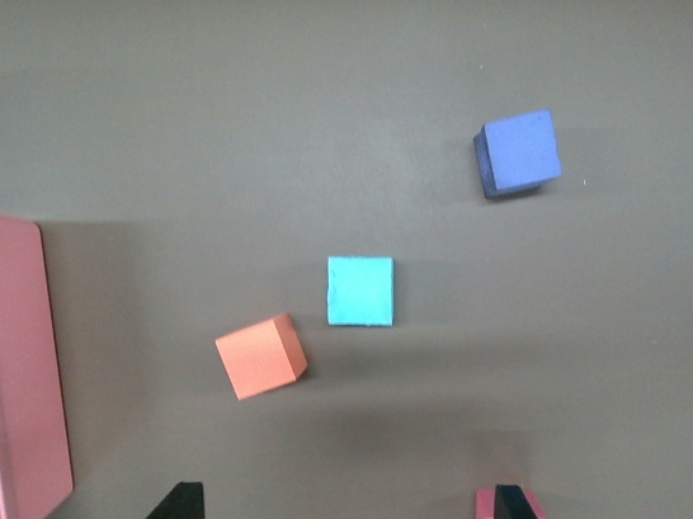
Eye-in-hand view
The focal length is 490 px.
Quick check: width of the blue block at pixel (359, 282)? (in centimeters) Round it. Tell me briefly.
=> The real-world width of the blue block at pixel (359, 282) is close to 6 cm.
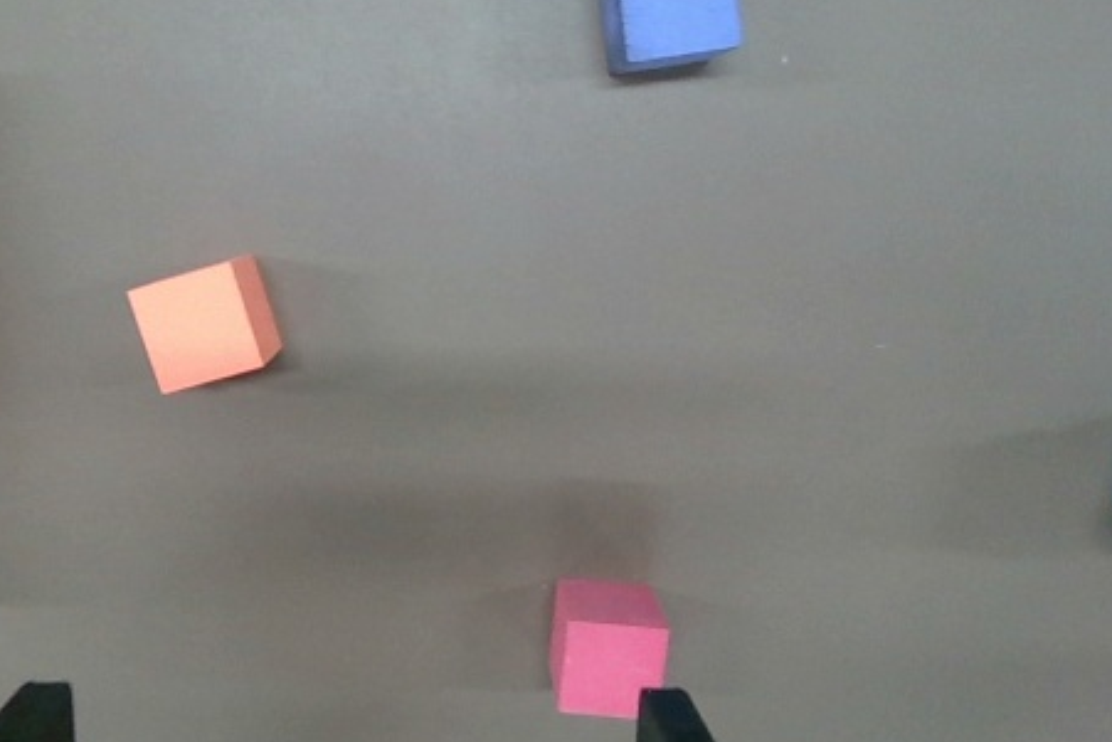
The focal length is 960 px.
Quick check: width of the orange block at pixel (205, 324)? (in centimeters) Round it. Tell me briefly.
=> The real-world width of the orange block at pixel (205, 324) is close to 7 cm.
